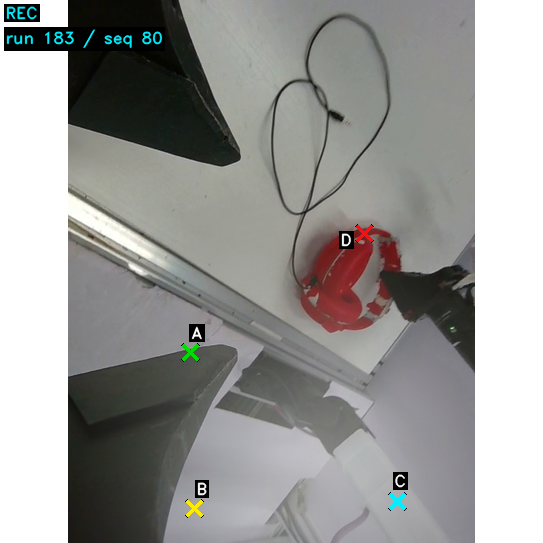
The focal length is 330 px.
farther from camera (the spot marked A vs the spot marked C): the spot marked C
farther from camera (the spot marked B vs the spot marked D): the spot marked B
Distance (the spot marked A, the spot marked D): 35.9 cm
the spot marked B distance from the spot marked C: 37.8 cm
